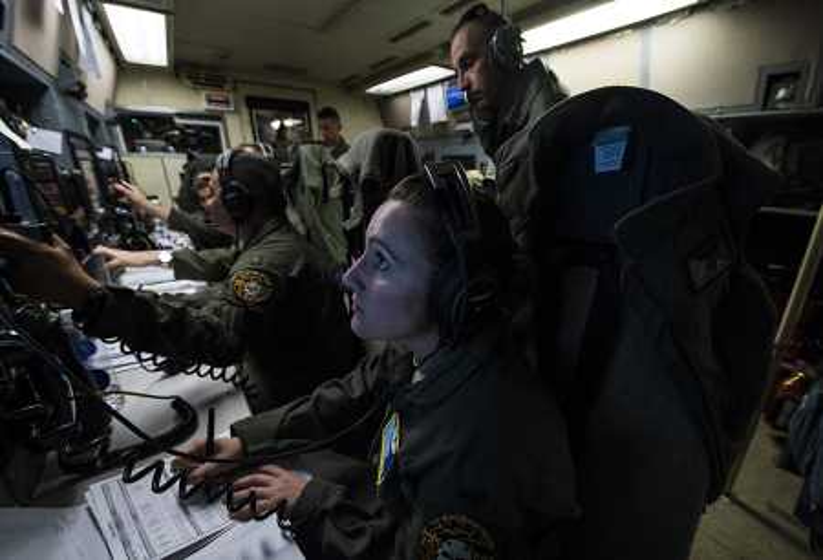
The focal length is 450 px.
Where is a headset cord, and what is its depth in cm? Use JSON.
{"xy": [181, 366], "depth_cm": 91.3}
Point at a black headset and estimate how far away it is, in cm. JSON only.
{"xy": [467, 260], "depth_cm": 51.9}
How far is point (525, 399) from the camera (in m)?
0.508
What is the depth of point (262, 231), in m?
0.989
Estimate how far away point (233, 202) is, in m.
0.972
